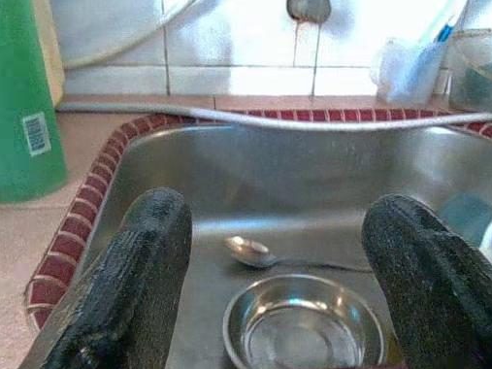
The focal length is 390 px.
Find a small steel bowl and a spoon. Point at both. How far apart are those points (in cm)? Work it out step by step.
Small steel bowl: at (302, 326), depth ≈ 39.5 cm
Spoon: at (256, 254), depth ≈ 46.5 cm
Gap across the image ≈ 7.5 cm
Depth gap = 46.5 − 39.5 = 7.0 cm
Straight-line distance = √(gap across the image² + depth gap²) = √(7.5² + 7.0²) = 10.3 cm
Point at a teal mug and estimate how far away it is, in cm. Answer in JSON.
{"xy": [479, 228], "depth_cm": 32.0}
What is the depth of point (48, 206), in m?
0.262
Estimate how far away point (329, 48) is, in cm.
50.2
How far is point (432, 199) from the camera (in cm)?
49.0
